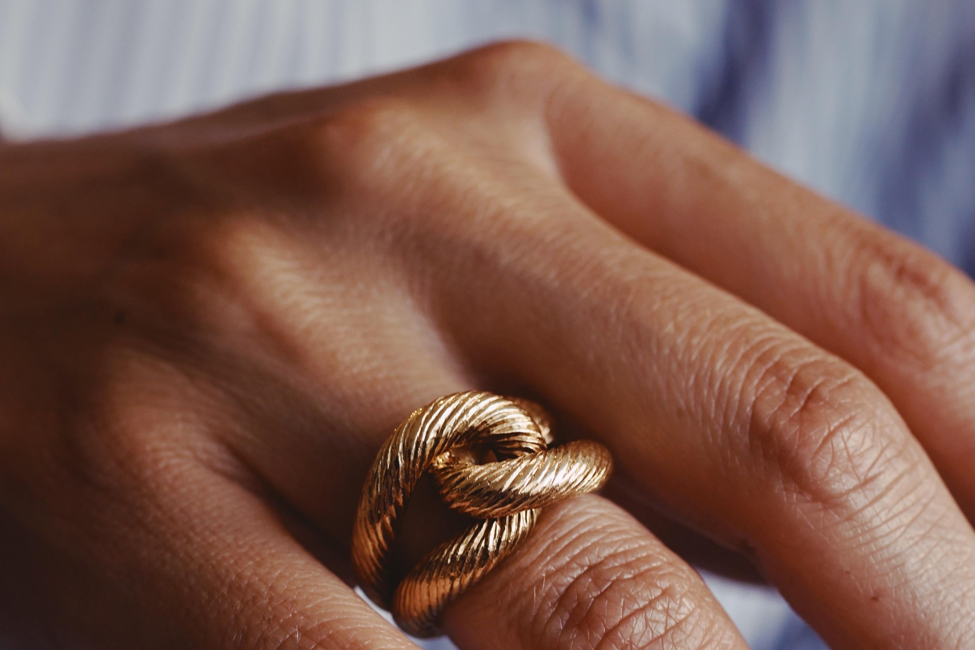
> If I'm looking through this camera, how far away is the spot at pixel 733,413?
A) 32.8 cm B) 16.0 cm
B)
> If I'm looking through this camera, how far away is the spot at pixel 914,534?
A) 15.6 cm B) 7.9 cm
A)
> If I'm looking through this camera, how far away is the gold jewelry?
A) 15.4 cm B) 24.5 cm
A)
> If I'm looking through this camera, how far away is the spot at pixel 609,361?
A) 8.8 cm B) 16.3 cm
B)
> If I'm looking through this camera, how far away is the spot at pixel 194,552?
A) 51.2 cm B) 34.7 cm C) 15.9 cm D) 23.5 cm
C)
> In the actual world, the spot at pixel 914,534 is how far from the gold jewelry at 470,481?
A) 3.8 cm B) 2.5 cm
A)
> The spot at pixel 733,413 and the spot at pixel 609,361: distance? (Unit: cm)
1.2 cm
